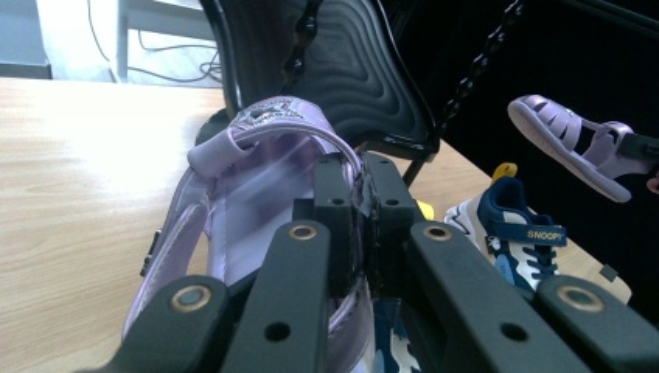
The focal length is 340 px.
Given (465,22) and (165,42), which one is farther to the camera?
(165,42)

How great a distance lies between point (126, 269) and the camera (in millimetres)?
267

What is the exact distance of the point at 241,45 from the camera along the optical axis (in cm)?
31.3

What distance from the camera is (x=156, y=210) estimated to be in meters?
0.32

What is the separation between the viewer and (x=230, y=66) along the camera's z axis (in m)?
0.29

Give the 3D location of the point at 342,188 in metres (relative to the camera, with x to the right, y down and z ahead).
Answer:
(0.004, 0.001, 0.094)

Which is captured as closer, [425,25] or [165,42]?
[425,25]

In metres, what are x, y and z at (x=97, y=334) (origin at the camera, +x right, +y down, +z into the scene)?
(-0.156, 0.100, 0.225)

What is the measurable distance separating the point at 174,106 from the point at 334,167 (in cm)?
43.3

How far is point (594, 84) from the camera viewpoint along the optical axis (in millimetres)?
1056

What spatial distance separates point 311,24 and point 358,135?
0.14 m

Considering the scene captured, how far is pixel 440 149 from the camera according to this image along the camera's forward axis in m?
0.69

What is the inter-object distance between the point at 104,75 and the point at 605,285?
6.467ft

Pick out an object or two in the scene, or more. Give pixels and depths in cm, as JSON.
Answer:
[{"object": "sneaker strap", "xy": [546, 233], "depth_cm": 36.5}]

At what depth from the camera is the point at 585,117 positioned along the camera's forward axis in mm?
1081

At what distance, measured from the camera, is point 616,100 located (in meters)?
1.02

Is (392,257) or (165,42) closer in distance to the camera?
(392,257)

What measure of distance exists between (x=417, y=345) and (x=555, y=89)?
4.407 feet
